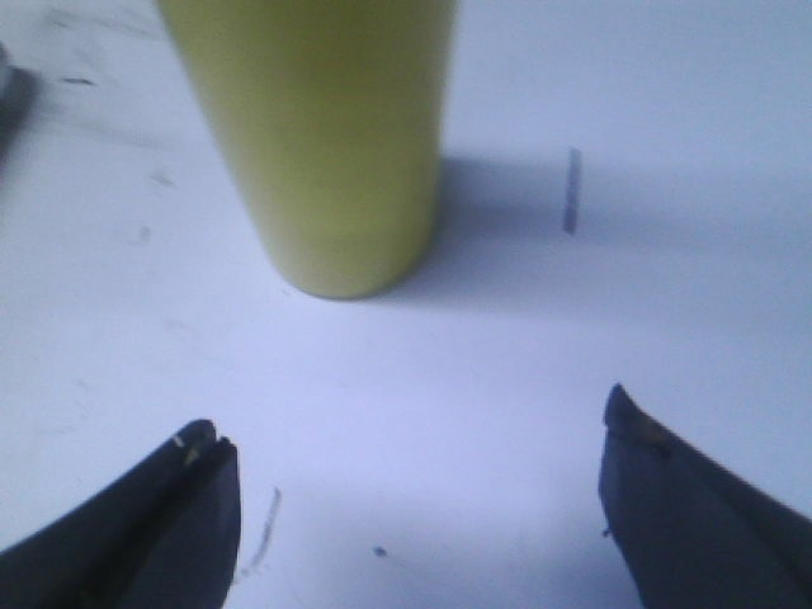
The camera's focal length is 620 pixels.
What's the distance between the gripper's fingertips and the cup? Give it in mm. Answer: 75
